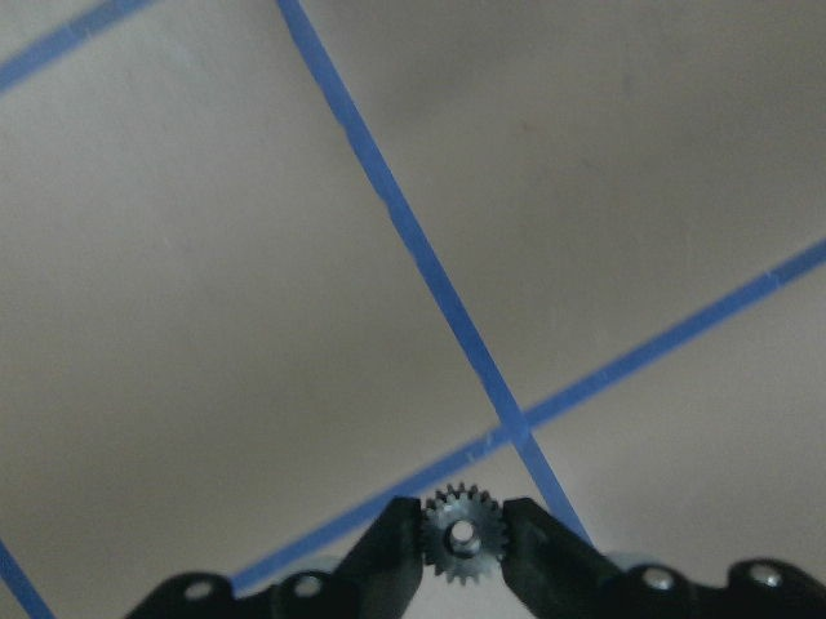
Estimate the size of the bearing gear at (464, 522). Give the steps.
True size ≈ 2.1 cm
Edge pixels: (464, 488), (464, 582)
Apparent size = 582 - 488 = 94 px
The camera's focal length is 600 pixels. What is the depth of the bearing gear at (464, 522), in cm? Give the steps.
Depth = focal length * true size / apparent size = 600 * 2.1 / 94 = 13.4 cm
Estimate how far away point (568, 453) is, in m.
0.283
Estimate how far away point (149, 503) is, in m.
0.279
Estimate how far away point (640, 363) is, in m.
0.279
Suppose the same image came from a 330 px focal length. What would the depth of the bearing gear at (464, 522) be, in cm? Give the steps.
Depth = focal length * true size / apparent size = 330 * 2.1 / 94 = 7.4 cm
